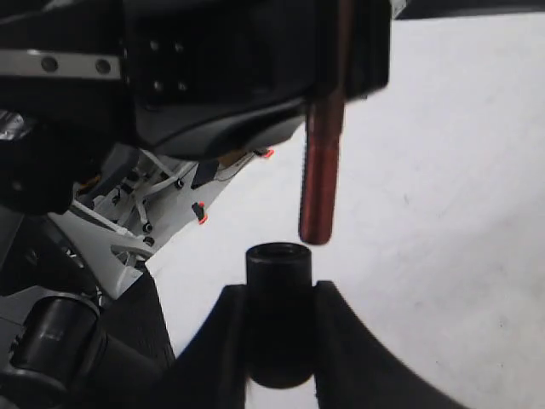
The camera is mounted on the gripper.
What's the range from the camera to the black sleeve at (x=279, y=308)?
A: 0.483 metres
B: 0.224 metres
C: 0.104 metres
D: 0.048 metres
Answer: C
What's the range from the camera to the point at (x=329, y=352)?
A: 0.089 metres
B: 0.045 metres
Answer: A
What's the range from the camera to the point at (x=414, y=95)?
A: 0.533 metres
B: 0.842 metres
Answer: A
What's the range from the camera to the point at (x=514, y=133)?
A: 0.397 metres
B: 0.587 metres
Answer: A
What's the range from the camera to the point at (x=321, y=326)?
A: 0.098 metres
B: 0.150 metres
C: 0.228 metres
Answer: A
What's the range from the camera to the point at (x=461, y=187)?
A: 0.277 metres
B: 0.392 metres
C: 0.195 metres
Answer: B
